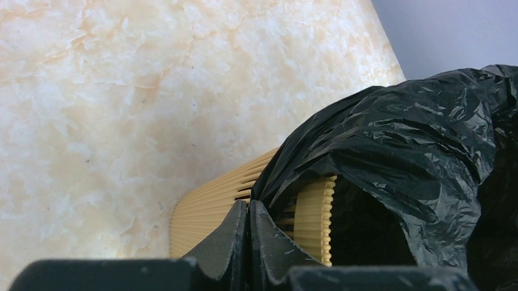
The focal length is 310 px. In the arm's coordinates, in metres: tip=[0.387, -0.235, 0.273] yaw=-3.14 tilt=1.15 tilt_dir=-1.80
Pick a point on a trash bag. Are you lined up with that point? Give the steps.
Trash bag: at (412, 140)
Going straight down, the gripper lands at: (151, 226)
Gap right in the picture ~ 0.026 m
Gap up in the picture ~ 0.018 m
Picture right, in the arm's axes = (cos(yaw), sin(yaw)) = (cos(-3.14), sin(-3.14)) = (-1.000, -0.002)
Picture up, in the arm's axes = (-sin(yaw), cos(yaw)) = (0.002, -1.000)
Move = gap right * picture right + gap up * picture up = 0.026 * (-1.000, -0.002) + 0.018 * (0.002, -1.000) = (-0.026, -0.018) m
Target = tip + move = (0.387, -0.235) + (-0.026, -0.018) = (0.361, -0.253) m
Length of the move = sqrt((-0.026)**2 + (-0.018)**2) = 0.032 m
Lined up (within 0.02 m)? 0.032 >= 0.02, so no
